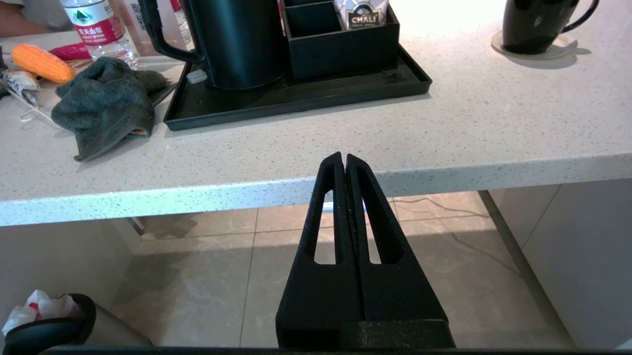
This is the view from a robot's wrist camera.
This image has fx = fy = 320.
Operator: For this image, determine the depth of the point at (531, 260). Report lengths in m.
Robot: approximately 1.05 m
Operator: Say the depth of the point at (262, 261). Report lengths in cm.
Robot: approximately 127 cm
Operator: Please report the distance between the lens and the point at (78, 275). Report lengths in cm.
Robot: approximately 107 cm
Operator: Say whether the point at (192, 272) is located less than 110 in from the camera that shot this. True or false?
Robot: true
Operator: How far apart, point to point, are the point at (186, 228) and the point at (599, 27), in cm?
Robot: approximately 145 cm
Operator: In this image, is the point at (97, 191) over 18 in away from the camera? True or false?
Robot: false
